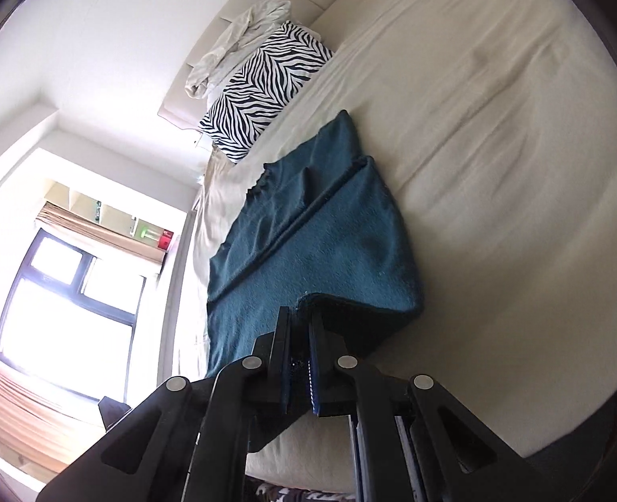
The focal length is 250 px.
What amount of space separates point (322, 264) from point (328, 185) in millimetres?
121

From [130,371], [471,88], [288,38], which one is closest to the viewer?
[471,88]

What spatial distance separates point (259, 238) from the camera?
461 millimetres

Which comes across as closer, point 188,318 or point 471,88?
point 471,88

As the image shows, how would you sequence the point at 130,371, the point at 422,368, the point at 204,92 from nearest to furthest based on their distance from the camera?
the point at 422,368, the point at 204,92, the point at 130,371

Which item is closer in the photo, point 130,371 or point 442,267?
point 442,267

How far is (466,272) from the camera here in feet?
0.58

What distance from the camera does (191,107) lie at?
154.2 centimetres

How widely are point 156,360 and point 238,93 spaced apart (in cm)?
156.1

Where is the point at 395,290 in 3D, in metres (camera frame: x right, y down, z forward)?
(0.080, 0.036, 0.215)

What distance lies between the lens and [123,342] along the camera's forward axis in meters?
1.84

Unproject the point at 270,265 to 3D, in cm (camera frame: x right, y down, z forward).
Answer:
(-6.5, 2.5, 42.6)

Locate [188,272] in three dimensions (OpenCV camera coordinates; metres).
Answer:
(-0.474, 0.084, 0.906)

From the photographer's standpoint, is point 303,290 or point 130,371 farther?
point 130,371

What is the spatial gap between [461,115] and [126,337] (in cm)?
280.3

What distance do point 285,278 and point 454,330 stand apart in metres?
0.26

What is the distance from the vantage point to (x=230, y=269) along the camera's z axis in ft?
1.72

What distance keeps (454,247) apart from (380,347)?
114 mm

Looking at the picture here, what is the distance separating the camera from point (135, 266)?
2205 millimetres

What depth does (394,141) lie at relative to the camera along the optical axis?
0.982 feet

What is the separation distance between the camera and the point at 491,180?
18.1 cm

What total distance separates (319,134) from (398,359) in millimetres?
400

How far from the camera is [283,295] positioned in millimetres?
361
